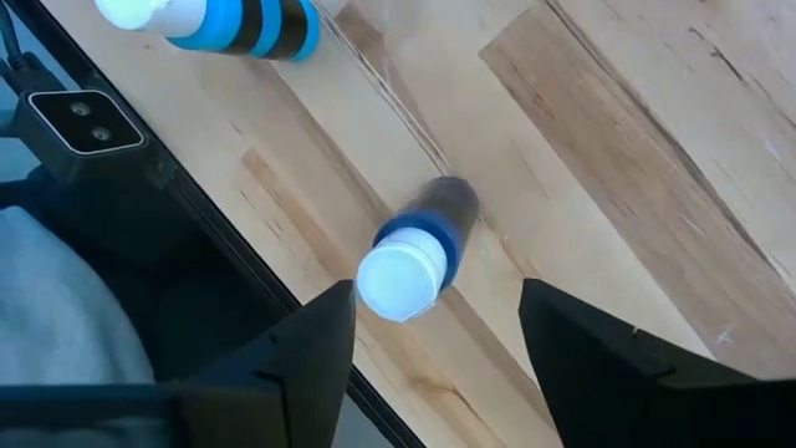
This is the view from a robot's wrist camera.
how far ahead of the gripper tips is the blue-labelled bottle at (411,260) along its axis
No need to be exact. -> Something like 2cm.
